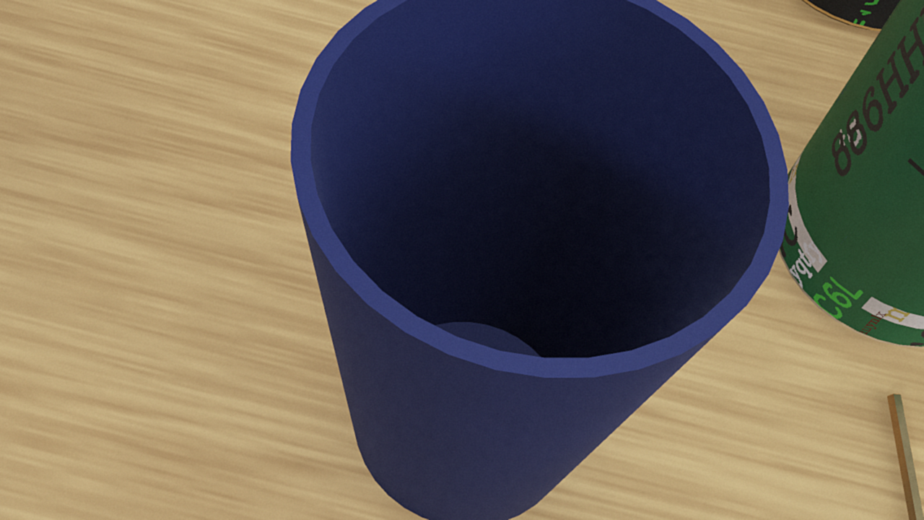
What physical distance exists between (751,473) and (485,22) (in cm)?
13.8

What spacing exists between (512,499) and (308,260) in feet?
0.298

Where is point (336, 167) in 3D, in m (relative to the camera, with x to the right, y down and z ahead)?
(-0.022, -0.016, 0.187)

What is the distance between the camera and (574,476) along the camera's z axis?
0.259 metres

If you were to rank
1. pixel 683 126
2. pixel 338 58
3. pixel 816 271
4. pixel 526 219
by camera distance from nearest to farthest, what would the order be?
pixel 338 58 < pixel 683 126 < pixel 526 219 < pixel 816 271

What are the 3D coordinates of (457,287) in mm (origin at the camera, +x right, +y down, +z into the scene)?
(-1, 7, 260)

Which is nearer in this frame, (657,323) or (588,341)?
(657,323)

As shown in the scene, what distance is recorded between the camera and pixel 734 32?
339 mm

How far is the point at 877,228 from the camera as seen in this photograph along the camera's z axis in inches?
9.97

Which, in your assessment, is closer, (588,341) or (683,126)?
(683,126)

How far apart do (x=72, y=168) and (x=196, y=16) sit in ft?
0.205

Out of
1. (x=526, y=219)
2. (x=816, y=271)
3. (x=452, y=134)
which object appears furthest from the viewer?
(x=816, y=271)

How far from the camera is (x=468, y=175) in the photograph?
0.226 metres

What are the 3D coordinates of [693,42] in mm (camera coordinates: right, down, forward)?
(39, -37, 181)

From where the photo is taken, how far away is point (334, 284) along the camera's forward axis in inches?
6.26

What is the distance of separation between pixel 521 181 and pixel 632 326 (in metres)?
0.038

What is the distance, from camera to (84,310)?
0.268 metres

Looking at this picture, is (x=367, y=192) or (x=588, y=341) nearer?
(x=367, y=192)

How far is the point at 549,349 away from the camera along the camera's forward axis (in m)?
0.265

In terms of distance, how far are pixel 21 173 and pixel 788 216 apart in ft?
0.674

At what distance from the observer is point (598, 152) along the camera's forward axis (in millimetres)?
213

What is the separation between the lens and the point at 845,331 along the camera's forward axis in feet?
0.945

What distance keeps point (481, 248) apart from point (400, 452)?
58 mm
